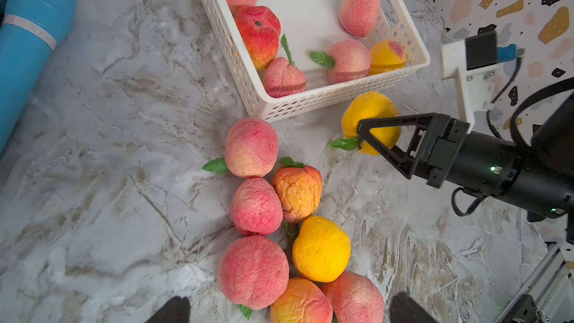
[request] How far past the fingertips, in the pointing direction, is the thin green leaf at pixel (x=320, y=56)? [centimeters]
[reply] Approx. 36.6 centimeters.
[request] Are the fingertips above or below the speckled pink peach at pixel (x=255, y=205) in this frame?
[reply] Below.
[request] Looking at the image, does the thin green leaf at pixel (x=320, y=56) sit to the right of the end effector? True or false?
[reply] True.
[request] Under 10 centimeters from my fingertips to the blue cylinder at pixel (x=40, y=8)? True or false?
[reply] False.
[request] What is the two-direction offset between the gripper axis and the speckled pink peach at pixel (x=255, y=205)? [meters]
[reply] Left: 0.036 meters; down: 0.052 meters.
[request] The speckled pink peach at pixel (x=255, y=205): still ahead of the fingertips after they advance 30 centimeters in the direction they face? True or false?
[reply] False.
